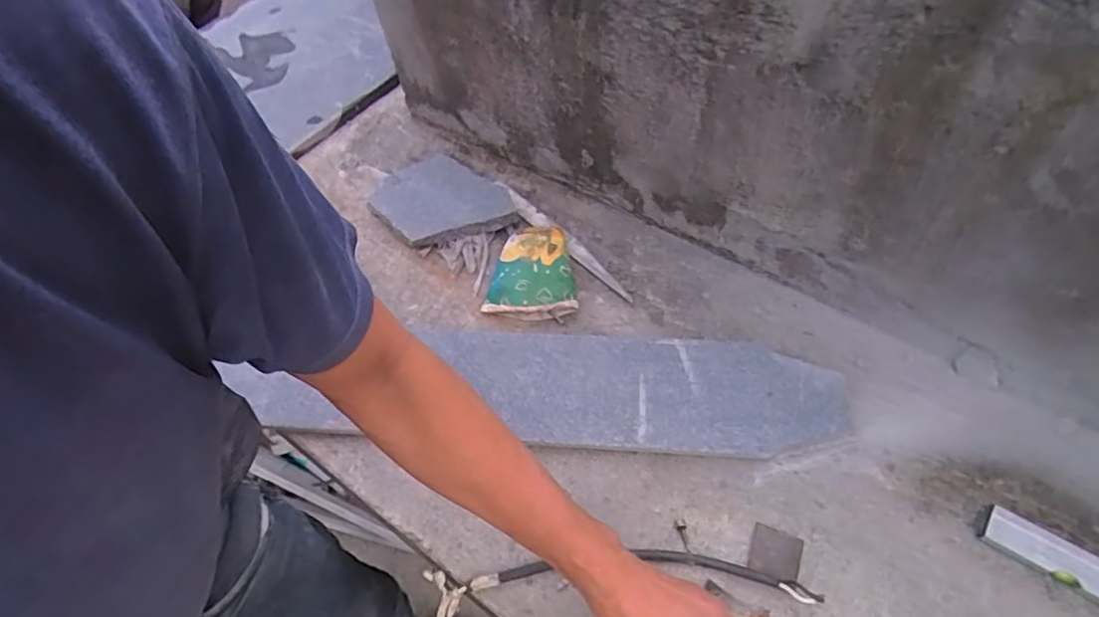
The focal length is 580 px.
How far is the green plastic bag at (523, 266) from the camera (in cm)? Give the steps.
Edge pixels: (480, 306), (578, 306)
Physical size ≈ 12.3 cm
Size in pixels = 578 − 480 = 98 px
Depth = focal length × physical size ÷ size in pixels = 580 × 12.3 ÷ 98 = 72.8 cm
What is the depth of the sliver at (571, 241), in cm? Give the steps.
Edge pixels: (512, 198), (631, 295)
Physical size ≈ 20.1 cm
Size in pixels = √((631 − 512)² + (295 − 198)²) = 154 px
Depth = focal length × physical size ÷ size in pixels = 580 × 20.1 ÷ 154 = 75.7 cm
